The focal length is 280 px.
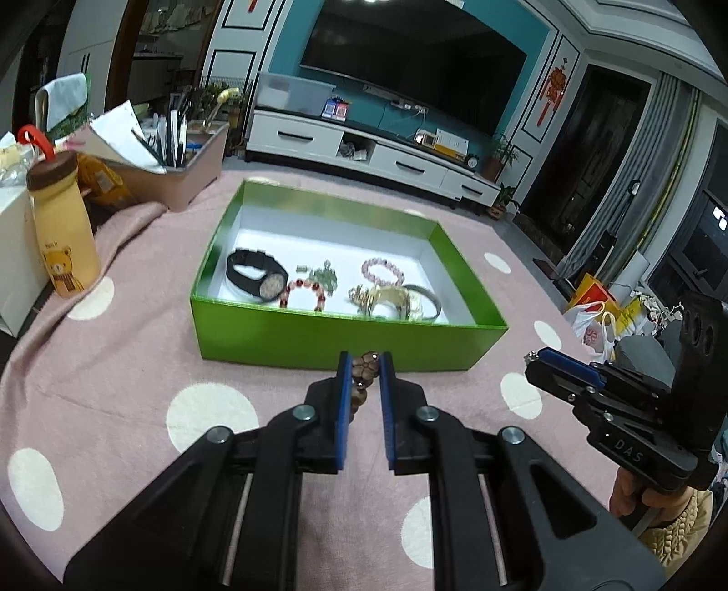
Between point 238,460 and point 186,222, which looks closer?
point 238,460

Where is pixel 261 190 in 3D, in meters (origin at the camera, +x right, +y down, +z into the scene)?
(-0.124, -0.119, 0.310)

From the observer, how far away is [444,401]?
0.249 metres

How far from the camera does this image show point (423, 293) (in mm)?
364

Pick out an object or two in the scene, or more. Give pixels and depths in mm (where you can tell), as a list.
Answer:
- pink bin [182, 182]: 304 mm
- yellow bear-print bottle [61, 227]
- dark television [409, 68]: 1540 mm
- white box [13, 254]
- black watch [257, 275]
- pink polka-dot cloth [136, 363]: 167 mm

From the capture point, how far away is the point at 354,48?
54.64 inches

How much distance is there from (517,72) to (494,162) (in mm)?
920

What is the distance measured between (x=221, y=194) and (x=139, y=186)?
145 mm

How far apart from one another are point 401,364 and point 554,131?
121.94 inches

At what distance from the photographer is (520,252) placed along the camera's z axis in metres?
2.077

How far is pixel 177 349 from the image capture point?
0.194 m

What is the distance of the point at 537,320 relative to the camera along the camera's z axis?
1.425ft

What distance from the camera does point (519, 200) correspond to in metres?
2.580

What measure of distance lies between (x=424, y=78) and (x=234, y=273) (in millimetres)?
2127

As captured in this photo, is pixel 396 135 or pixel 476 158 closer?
pixel 396 135

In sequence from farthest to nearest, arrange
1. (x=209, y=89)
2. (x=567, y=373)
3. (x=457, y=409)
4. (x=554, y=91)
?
(x=554, y=91) > (x=209, y=89) > (x=457, y=409) > (x=567, y=373)

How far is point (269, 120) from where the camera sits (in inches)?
56.43

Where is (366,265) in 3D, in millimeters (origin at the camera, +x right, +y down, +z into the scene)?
(3, -30, 365)
